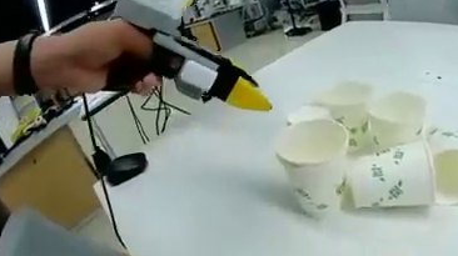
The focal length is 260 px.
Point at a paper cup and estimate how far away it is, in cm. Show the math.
Pixel: (309, 150)
Endpoints: (312, 121), (312, 214)
Size in the image = 214 - 121 = 93 px
Actual size ≈ 10.0 cm
Depth = focal length * actual size / size in the image = 260 * 10.0 / 93 = 28.0 cm
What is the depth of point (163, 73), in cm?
23.3
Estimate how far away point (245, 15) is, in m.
4.969
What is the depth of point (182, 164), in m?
0.455
